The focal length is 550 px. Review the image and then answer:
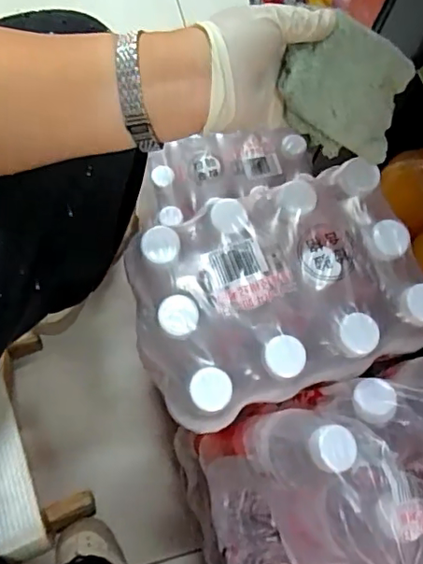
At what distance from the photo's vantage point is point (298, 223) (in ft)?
1.497

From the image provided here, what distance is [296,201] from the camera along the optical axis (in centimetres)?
44.5

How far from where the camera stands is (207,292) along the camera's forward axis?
0.430m

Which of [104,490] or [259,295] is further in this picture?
[104,490]

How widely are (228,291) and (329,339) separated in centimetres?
8.6

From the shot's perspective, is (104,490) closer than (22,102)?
No

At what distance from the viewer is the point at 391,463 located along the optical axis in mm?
411

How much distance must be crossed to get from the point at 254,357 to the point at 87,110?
21.6 centimetres

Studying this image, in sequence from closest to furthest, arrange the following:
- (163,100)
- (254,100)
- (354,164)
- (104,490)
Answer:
1. (163,100)
2. (254,100)
3. (354,164)
4. (104,490)

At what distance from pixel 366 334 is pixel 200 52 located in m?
0.243

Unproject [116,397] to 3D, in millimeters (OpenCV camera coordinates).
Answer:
(-141, 169, 834)

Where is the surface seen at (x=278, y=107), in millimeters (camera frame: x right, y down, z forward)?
(47, -120, 371)

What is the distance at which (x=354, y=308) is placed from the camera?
43.1 cm

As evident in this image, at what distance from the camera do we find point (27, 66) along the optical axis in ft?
1.031

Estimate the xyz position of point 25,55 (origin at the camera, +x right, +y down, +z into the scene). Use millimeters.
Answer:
(-111, -135, 316)

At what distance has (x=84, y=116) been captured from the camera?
327 millimetres

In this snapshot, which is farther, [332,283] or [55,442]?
[55,442]

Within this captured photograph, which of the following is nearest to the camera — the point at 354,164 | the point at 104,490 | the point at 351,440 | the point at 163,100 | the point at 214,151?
the point at 163,100

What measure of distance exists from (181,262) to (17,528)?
31.0cm

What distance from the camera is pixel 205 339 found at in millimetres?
421

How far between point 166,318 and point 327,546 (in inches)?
8.45

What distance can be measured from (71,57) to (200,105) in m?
0.081

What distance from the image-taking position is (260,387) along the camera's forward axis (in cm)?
43.2
